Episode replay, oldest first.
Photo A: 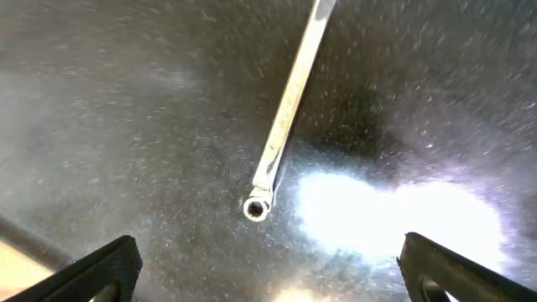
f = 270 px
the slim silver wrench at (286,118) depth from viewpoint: 7.1 inches
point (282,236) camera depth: 7.7 inches
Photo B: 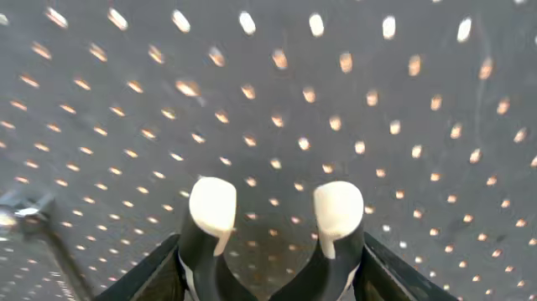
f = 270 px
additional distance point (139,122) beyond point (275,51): 1.1 inches
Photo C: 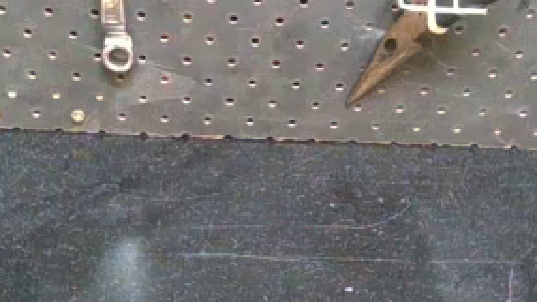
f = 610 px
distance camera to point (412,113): 14.8 inches
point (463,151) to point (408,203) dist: 2.7 inches
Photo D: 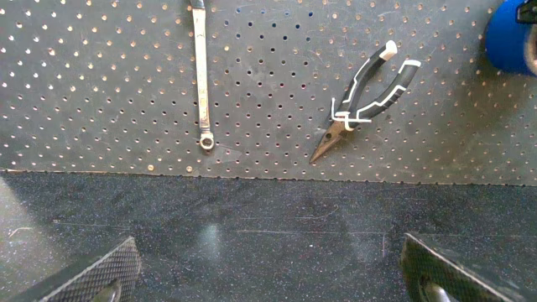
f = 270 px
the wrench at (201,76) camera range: 12.3 inches
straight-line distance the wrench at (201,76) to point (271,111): 3.7 inches
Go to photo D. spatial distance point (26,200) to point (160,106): 7.6 inches
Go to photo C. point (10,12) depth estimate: 12.9 inches
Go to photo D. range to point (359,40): 11.9 inches
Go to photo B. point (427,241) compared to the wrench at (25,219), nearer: point (427,241)
